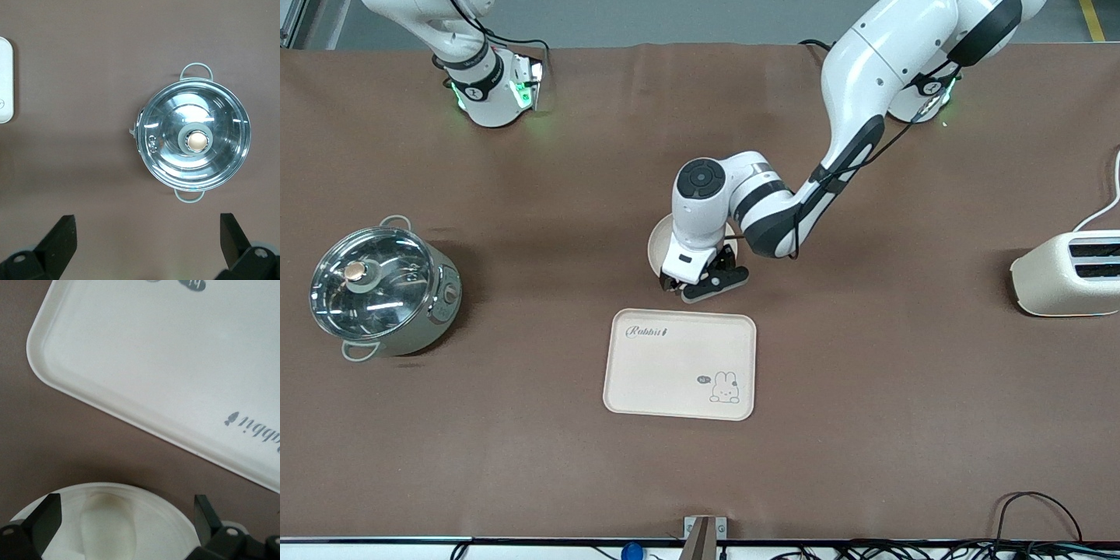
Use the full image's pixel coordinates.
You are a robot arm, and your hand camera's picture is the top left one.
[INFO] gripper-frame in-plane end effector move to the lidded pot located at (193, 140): right: 6.9 centimeters and up: 0.3 centimeters
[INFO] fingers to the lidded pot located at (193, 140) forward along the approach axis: 30.6 centimeters
